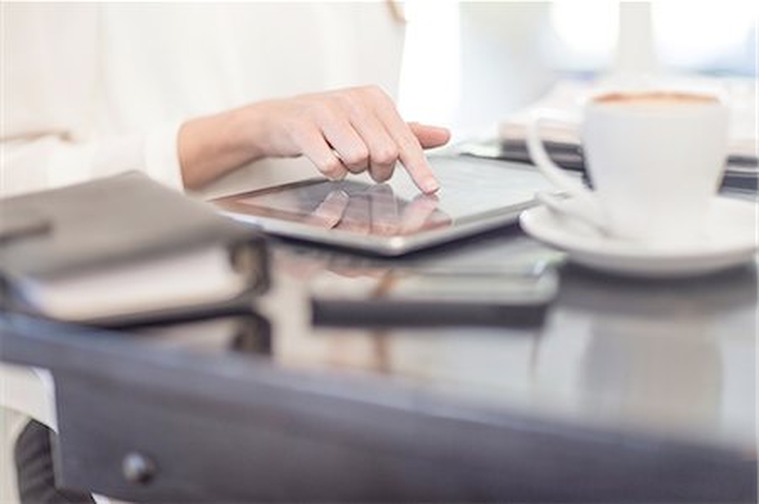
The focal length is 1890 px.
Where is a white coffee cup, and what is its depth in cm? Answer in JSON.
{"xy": [646, 162], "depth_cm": 107.4}
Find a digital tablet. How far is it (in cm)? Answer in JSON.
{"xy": [393, 204], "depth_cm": 124.0}
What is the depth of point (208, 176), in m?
1.409
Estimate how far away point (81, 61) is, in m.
1.474
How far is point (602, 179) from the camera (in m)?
1.101
